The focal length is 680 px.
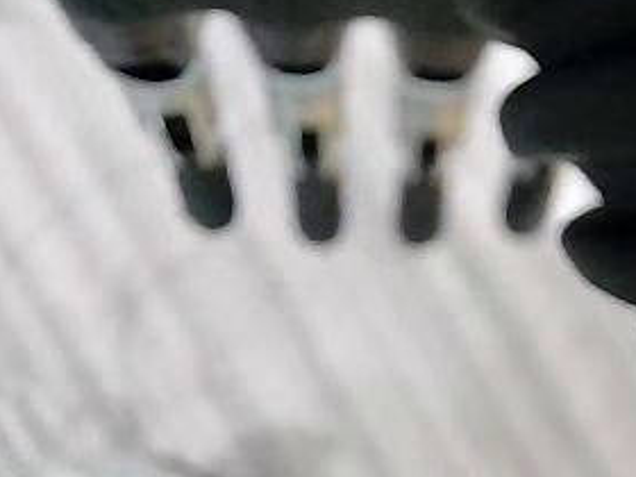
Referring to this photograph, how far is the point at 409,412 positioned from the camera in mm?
590

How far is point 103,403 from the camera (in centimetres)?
52.5

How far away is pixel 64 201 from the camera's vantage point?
1.854 feet

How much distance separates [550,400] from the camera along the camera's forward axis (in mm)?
626

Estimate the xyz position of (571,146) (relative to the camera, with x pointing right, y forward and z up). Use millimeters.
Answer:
(24, 68, 9)

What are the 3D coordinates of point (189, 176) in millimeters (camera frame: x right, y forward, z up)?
(-32, 182, 15)

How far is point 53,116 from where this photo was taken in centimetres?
58.2

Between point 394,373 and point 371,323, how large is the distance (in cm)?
4.9

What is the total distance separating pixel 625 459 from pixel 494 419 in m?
0.143

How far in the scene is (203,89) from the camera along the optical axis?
0.159 metres

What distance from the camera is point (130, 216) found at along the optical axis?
1.884 feet

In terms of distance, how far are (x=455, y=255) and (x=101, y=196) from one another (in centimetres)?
31.5

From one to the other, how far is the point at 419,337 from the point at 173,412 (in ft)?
0.742

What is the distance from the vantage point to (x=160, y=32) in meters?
0.123

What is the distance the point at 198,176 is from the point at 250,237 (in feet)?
1.361

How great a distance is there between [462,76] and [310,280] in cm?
47.3

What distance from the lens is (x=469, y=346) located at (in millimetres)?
623

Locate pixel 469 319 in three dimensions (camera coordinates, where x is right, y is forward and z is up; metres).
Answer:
(0.141, 0.632, -0.075)
